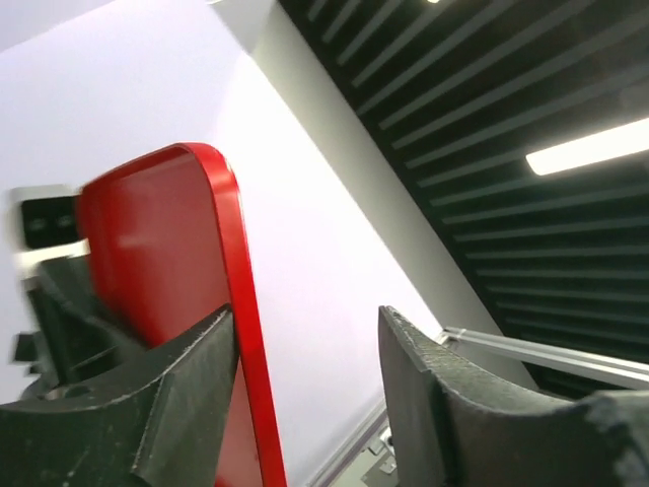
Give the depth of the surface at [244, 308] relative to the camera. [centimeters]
13.1 centimeters.
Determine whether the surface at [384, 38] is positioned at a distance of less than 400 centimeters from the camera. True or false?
true
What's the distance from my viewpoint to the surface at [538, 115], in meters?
Maybe 1.839 meters.
